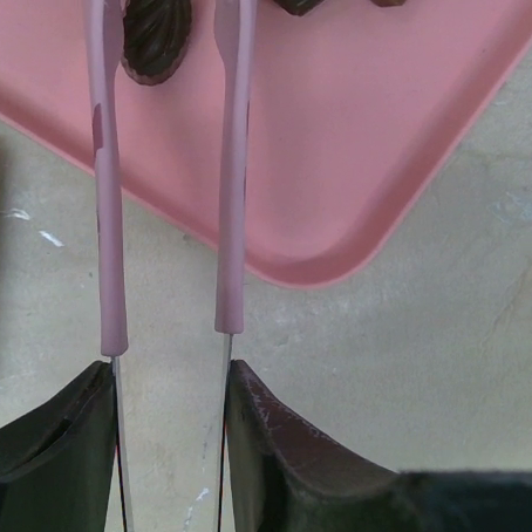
(1) Across the image, toward the chocolate located at 155,67, which way does the pink tray located at 379,79 need to go? Left or right?
Solution: Left
(2) Does a forward translation of 5.2 inches leave the gripper's fingertips short of the point level with the pink tray located at 379,79?
Solution: No
